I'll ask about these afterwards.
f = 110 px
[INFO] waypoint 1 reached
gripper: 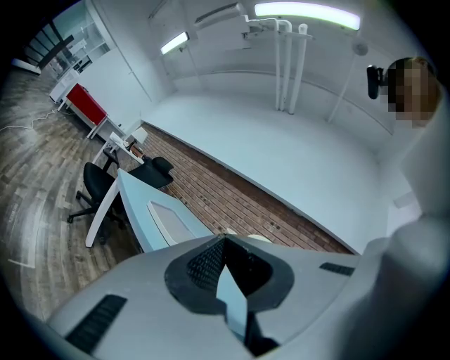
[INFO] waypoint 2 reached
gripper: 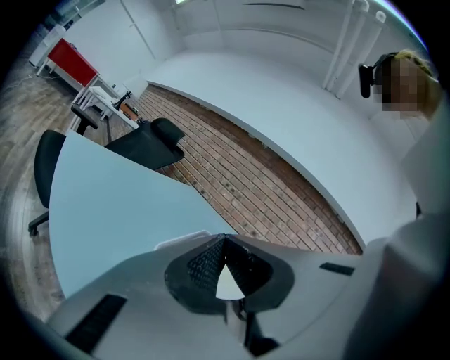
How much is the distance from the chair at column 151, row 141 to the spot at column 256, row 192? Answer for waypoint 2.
approx 0.95 m

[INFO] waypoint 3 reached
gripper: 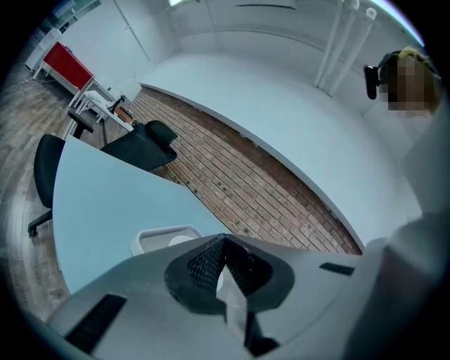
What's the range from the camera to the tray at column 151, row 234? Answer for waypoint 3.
Estimated at 0.18 m.

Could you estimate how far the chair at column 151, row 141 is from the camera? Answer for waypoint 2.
Depth: 0.74 m.

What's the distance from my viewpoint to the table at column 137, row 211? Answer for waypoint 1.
Somewhere near 0.40 m.

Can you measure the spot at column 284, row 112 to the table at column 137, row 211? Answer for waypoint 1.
About 2.21 m apart.

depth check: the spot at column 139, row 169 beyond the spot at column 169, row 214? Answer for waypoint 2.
yes

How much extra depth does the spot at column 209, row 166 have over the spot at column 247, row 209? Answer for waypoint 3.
0.12 m farther.

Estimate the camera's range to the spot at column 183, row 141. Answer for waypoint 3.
Looks like 1.04 m.

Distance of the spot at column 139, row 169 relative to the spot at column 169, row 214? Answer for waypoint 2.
Roughly 0.23 m.

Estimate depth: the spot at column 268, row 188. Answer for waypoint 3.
0.83 m or so.

